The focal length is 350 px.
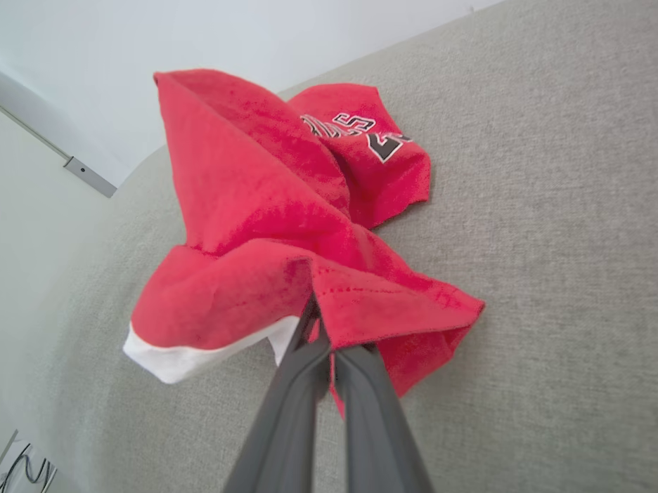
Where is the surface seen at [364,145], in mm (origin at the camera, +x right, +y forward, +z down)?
(19, 193, -55)

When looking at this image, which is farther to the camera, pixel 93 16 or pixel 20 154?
pixel 20 154

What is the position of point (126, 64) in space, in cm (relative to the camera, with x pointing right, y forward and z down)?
(-48.5, 86.1, -43.6)

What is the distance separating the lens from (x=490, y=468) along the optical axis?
0.11m

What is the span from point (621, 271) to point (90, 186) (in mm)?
1368

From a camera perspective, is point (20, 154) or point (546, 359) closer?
point (546, 359)

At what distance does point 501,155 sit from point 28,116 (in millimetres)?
1545

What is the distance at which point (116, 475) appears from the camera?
0.688 ft

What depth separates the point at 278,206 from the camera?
0.442ft

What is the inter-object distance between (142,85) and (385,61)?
79.7 cm

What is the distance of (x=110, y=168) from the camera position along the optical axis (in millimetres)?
1273

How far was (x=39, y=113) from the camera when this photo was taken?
1.16 metres

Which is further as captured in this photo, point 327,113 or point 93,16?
point 93,16

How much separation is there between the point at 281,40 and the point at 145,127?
56.8cm

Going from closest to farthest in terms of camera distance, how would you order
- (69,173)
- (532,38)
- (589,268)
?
(589,268), (532,38), (69,173)

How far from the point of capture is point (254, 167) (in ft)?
0.46

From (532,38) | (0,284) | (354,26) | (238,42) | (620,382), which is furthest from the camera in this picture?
(0,284)

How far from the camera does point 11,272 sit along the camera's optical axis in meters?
0.93

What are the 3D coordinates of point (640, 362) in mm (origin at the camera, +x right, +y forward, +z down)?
(101, 104, 38)

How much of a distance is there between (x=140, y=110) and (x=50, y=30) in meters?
0.25

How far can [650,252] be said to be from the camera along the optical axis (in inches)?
4.72

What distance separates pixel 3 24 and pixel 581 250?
1.31 meters

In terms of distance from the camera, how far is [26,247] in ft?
3.17
